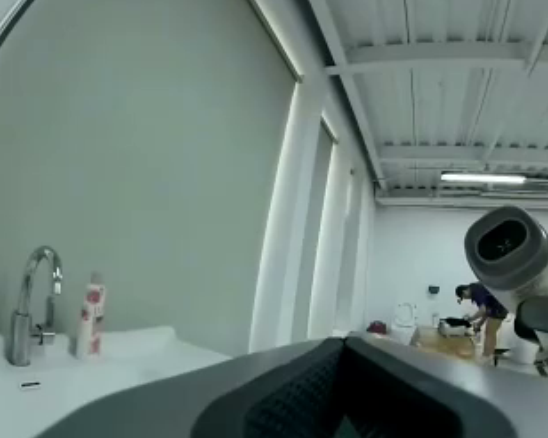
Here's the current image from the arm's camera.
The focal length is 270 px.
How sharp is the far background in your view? The far background is rather soft and lacks fine detail, so the person there looks blurry.
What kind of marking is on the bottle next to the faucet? The white bottle has a red and pink printed pattern on it.
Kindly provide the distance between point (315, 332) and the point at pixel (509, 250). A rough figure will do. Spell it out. two hundred thirty-nine centimetres
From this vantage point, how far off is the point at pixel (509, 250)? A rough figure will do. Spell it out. sixteen centimetres
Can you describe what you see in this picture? I see a white sink with a chrome faucet and a bottle beside a tall pale green-grey panel, with a person bending over a work area in the background of a high-ceilinged room, a grey and white device at the right, and dark gripper parts at the bottom.
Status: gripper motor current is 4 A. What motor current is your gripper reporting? My gripper is reporting a motor current of 4 A.
